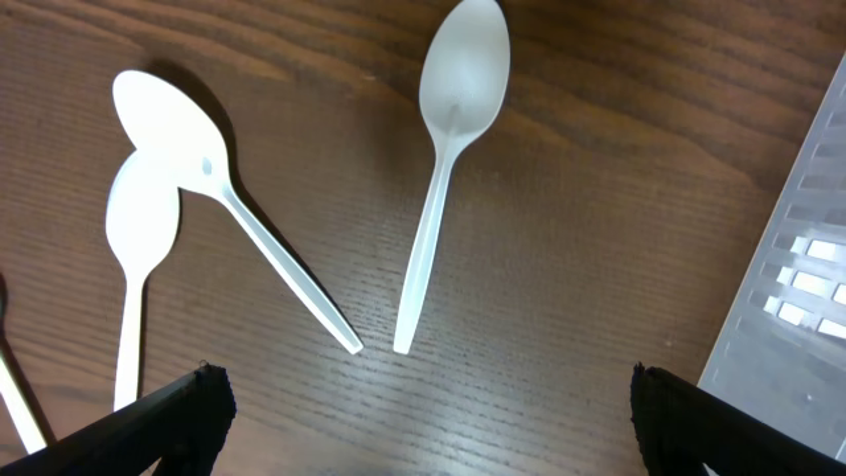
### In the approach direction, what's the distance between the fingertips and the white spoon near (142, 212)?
12.7 cm.

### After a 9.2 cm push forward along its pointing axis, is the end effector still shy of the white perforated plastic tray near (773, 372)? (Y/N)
N.

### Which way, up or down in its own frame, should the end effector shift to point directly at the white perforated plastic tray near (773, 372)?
Down.

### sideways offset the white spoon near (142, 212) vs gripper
14.3 cm to the left.

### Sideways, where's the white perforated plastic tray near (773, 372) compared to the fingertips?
14.4 cm to the right.

